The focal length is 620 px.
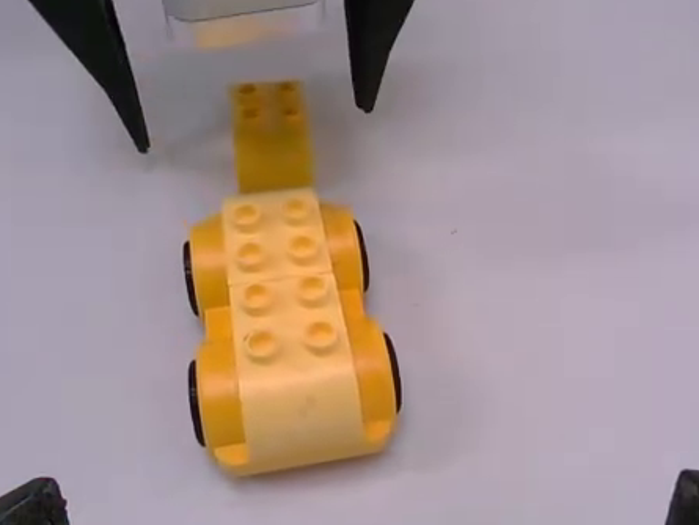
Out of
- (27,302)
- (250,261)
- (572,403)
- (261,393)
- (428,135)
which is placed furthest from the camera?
(428,135)

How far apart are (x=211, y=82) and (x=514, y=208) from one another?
6.32 inches

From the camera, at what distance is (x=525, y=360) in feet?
0.70

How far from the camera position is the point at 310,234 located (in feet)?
0.63

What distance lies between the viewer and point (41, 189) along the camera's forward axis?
0.856 ft

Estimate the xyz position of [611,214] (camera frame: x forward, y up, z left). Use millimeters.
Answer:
(260, 20, -112)

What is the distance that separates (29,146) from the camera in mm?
277

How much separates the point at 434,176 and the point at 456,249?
0.04 meters

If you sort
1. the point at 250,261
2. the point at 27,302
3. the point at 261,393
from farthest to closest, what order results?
1. the point at 27,302
2. the point at 250,261
3. the point at 261,393

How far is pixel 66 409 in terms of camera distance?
19.9 cm

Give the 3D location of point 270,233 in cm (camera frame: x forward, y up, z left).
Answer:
(19.6, 0.9, 2.5)

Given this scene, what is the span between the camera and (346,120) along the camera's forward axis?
294mm

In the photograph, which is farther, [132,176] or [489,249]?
[132,176]

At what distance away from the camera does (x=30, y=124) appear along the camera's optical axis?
28.7 cm

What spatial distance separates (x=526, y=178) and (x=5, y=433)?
0.22 m

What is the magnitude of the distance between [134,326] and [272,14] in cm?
11.8

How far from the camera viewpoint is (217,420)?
0.17m

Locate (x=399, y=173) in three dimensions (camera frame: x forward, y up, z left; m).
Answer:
(0.272, 0.039, -0.022)

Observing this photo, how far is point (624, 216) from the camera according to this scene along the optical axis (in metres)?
0.26

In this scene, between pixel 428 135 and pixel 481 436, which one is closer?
pixel 481 436

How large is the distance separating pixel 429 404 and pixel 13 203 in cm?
18.7

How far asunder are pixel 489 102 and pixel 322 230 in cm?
14.9

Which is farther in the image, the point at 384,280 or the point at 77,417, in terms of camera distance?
the point at 384,280
